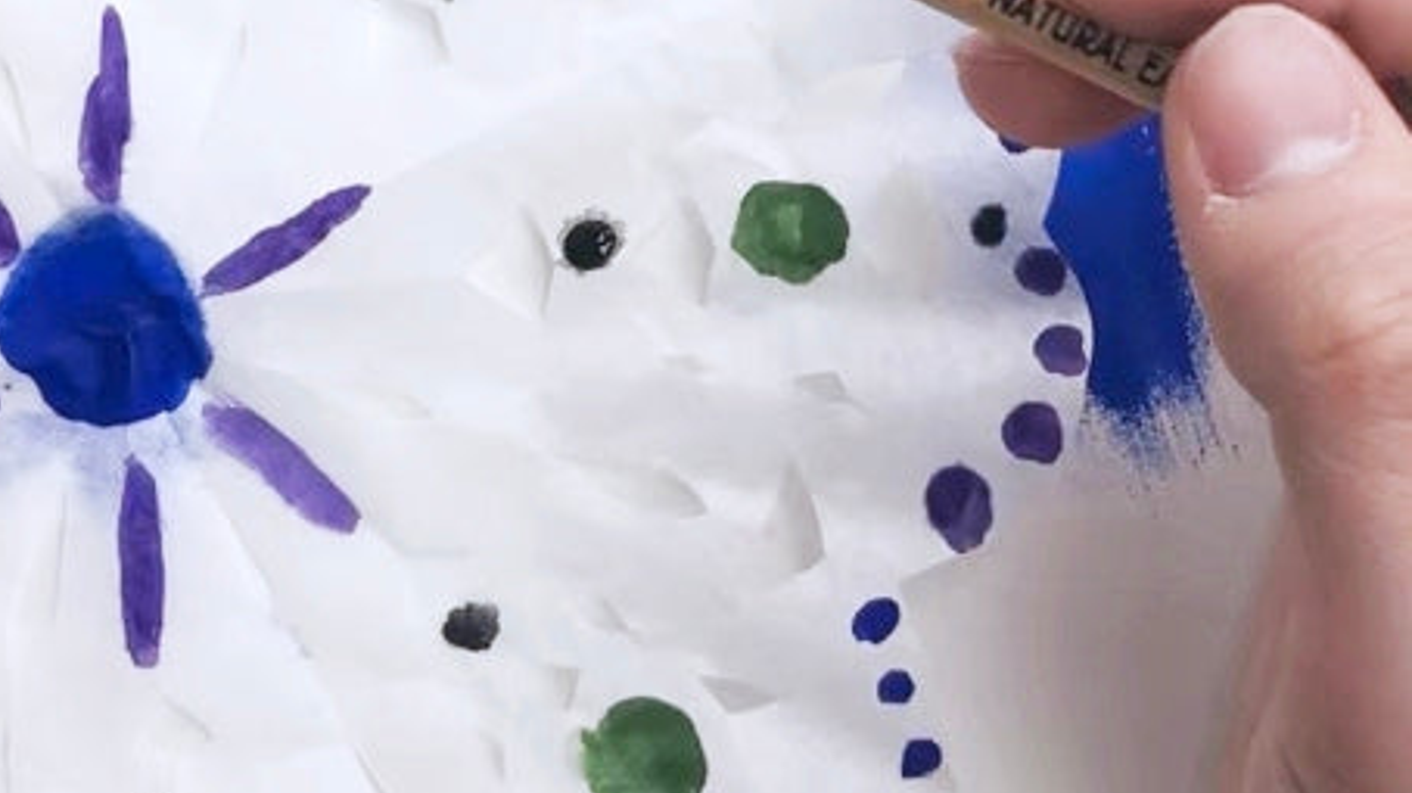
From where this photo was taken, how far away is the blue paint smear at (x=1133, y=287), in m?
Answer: 0.395m
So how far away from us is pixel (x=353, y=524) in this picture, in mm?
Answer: 395mm
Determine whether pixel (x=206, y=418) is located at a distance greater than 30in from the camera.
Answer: no
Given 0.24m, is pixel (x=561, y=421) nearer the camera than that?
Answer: no
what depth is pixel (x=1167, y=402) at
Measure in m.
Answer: 0.394m
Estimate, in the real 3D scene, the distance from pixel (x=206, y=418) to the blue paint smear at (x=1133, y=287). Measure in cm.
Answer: 9.3cm
